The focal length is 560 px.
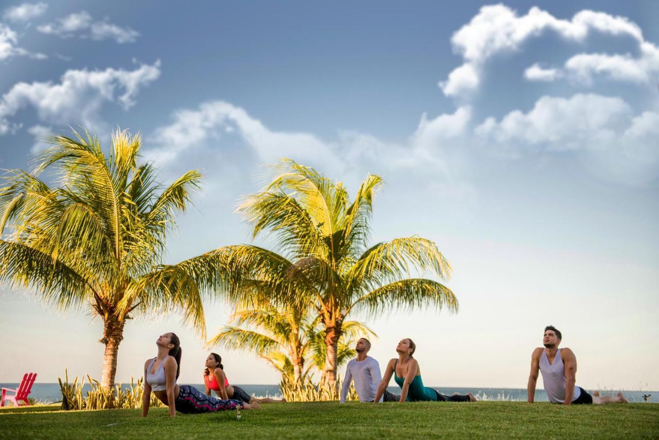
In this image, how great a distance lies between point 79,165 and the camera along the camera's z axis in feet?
49.9

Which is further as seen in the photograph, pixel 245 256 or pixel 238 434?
pixel 245 256

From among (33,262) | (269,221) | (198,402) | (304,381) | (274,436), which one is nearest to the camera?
(274,436)

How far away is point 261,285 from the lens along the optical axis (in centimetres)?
1620

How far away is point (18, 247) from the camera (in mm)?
13203

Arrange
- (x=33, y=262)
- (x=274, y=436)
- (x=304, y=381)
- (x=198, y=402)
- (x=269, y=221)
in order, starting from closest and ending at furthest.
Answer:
(x=274, y=436) → (x=198, y=402) → (x=33, y=262) → (x=269, y=221) → (x=304, y=381)

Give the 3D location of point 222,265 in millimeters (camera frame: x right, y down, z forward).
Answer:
(-2932, 1230, 15195)

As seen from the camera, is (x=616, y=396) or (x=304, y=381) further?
(x=304, y=381)

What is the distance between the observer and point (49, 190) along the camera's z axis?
15.1 m

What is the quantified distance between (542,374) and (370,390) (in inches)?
123

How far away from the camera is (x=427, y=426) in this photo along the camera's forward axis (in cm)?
616

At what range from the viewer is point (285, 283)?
15812 mm

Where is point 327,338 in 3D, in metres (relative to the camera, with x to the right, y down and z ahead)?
(-0.05, 3.56, 16.67)

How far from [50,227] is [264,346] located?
12.3 meters

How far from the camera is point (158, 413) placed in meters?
8.71

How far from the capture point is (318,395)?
1515 cm

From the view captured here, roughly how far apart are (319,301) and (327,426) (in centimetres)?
1053

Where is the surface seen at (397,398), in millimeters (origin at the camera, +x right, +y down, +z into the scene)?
(1335, 3517, 10969)

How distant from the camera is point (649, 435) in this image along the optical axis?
5.71m

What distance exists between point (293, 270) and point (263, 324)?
976 cm

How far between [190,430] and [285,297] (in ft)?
33.6

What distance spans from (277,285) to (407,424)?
9.98 meters

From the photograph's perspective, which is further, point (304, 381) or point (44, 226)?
point (304, 381)
